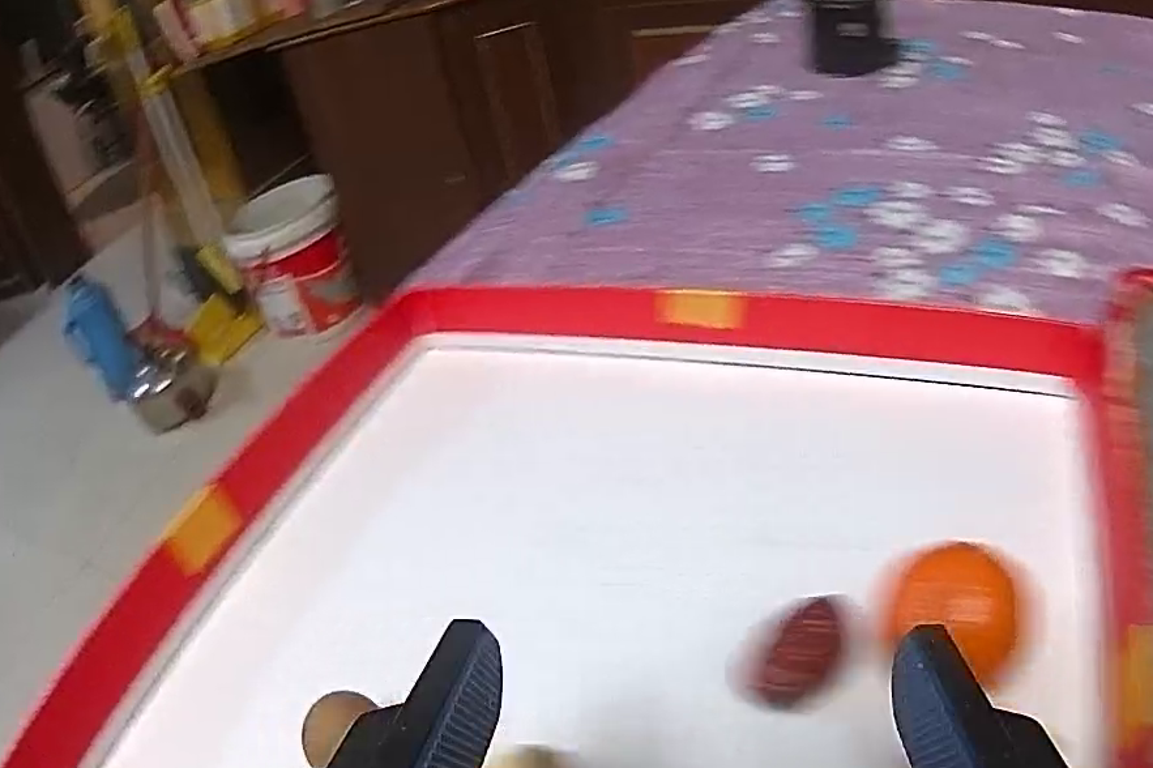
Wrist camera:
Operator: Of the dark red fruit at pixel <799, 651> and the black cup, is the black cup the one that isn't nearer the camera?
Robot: Yes
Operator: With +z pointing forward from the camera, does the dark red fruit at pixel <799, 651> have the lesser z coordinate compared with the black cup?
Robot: Yes
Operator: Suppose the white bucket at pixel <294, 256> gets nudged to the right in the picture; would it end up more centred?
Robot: Yes
